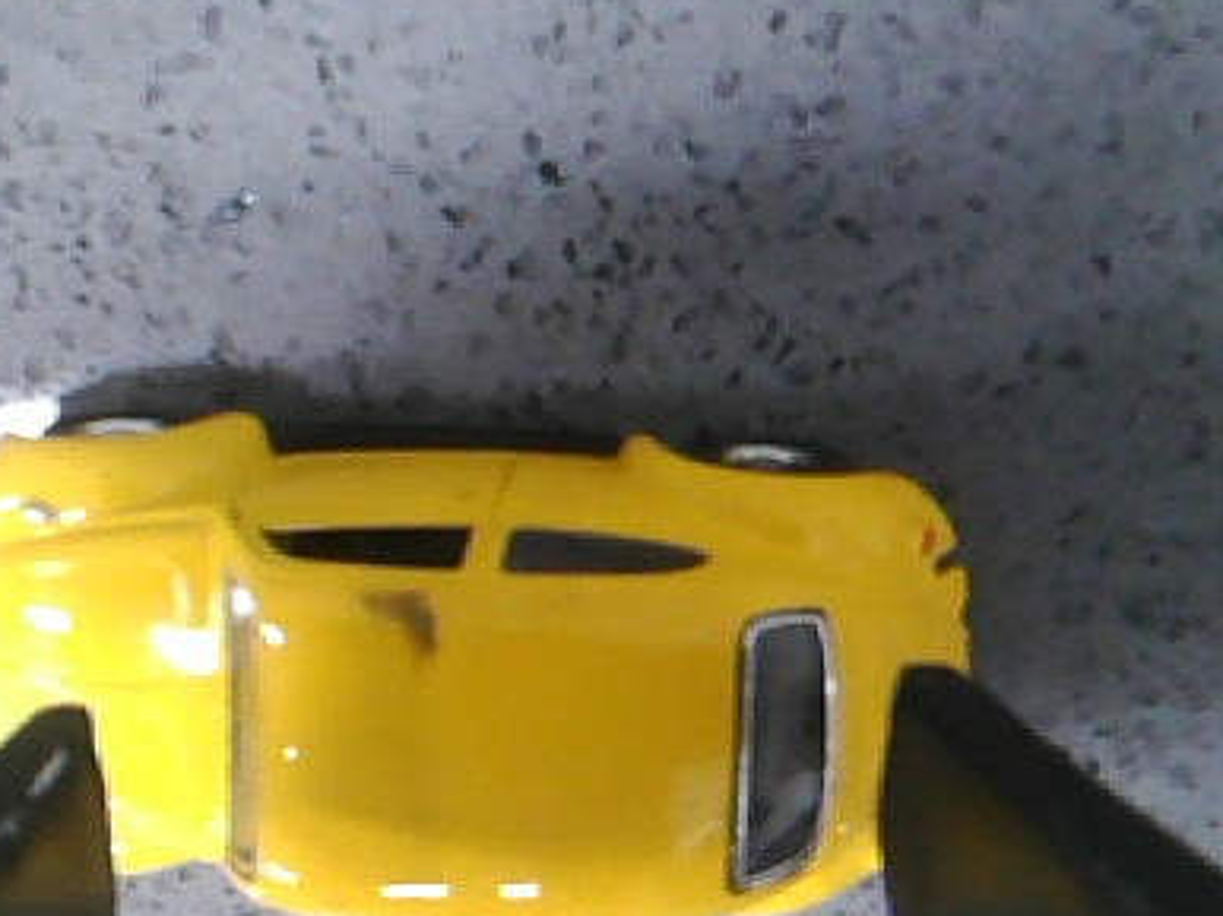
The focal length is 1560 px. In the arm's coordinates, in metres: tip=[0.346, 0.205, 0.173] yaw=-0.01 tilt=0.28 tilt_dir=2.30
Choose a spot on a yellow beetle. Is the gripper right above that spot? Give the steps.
Yellow beetle: pixel (495, 692)
Going straight down, the gripper lands at: (564, 707)
Offset right in the image ~ -0.006 m
Offset up in the image ~ 0.001 m
Image right, in the arm's axes = (cos(yaw), sin(yaw)) = (cos(-0.01), sin(-0.01)) = (1.000, -0.010)
Image up, in the arm's axes = (-sin(yaw), cos(yaw)) = (0.010, 1.000)
Move = offset right * image right + offset up * image up = -0.006 * (1.000, -0.010) + 0.001 * (0.010, 1.000) = (-0.006, 0.001) m
New position = tip + move = (0.346, 0.205) + (-0.006, 0.001) = (0.340, 0.206) m
Length of the move = sqrt((-0.006)**2 + 0.001**2) = 0.006 m
Lined up (within 0.02 m)? 0.006 < 0.02, so yes
